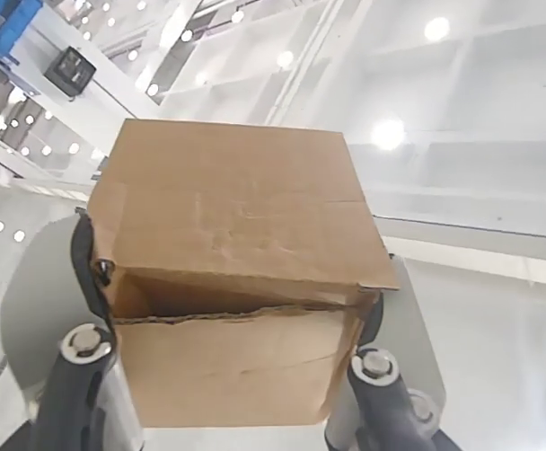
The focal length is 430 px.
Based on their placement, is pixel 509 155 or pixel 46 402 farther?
pixel 509 155

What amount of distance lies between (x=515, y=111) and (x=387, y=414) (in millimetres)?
7575

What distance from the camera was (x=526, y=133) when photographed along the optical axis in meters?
6.432

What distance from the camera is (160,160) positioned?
13.6 centimetres

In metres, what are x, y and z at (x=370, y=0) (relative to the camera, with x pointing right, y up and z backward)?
(1.649, 3.827, -7.701)

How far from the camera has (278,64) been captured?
8.341 m

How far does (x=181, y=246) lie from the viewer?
4.15 inches

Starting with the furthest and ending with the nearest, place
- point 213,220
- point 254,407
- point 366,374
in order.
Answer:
point 254,407
point 213,220
point 366,374

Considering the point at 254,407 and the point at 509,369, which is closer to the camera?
the point at 254,407

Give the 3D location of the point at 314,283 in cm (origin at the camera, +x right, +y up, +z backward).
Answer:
(1.0, -1.4, -10.2)

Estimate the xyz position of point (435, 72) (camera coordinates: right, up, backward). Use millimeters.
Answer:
(2567, 2413, -7183)

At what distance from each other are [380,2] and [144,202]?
872.6cm

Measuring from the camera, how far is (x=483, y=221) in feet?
20.166

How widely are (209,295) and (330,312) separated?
3.1 cm

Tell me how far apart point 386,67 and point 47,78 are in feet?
18.904

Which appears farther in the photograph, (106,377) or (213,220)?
(213,220)

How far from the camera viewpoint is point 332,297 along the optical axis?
0.105 meters

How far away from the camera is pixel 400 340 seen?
99mm

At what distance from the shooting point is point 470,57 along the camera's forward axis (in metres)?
7.097

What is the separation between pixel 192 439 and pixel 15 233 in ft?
19.345

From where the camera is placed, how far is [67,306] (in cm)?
8.8

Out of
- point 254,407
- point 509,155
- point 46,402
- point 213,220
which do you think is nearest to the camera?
point 46,402

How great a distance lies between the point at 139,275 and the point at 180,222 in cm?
2.2
